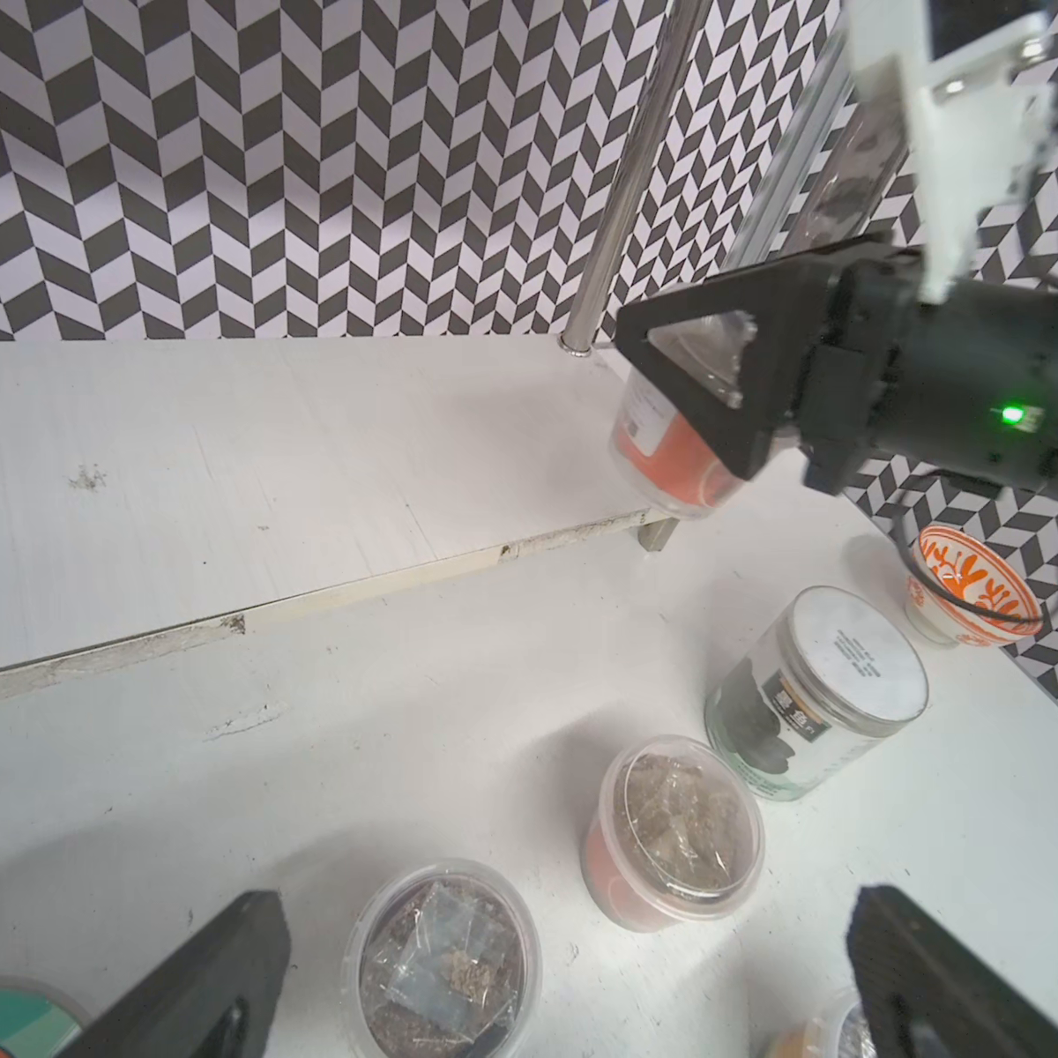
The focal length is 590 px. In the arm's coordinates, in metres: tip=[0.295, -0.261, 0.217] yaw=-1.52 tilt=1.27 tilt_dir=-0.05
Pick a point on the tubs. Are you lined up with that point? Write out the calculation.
Tubs: pixel (678, 824)
Spot straight below the gripper: below the picture
Error right in the picture ≈ 0.108 m
Error up in the picture ≈ 0.082 m
Picture right, in the arm's axes = (cos(yaw), sin(yaw)) = (cos(-1.52), sin(-1.52)) = (0.051, -0.999)
Picture up, in the arm's axes = (-sin(yaw), cos(yaw)) = (0.999, 0.051)
Move = error right × picture right + error up × picture up = 0.108 × (0.051, -0.999) + 0.082 × (0.999, 0.051) = (0.087, -0.104) m
New position = tip + move = (0.295, -0.261) + (0.087, -0.104) = (0.382, -0.365) m
Distance to move = √(0.087² + (-0.104)²) = 0.136 m
Lined up (within 0.02 m)? 0.136 ≥ 0.02, so no
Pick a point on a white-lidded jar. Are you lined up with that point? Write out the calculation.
White-lidded jar: pixel (824, 696)
Spot straight below the gripper: below the picture
Error right in the picture ≈ 0.185 m
Error up in the picture ≈ 0.141 m
Picture right, in the arm's axes = (cos(yaw), sin(yaw)) = (cos(-1.52), sin(-1.52)) = (0.051, -0.999)
Picture up, in the arm's axes = (-sin(yaw), cos(yaw)) = (0.999, 0.051)
Move = error right × picture right + error up × picture up = 0.185 × (0.051, -0.999) + 0.141 × (0.999, 0.051) = (0.150, -0.178) m
New position = tip + move = (0.295, -0.261) + (0.150, -0.178) = (0.445, -0.439) m
Distance to move = √(0.150² + (-0.178)²) = 0.233 m
Lined up (within 0.02 m)? 0.233 ≥ 0.02, so no
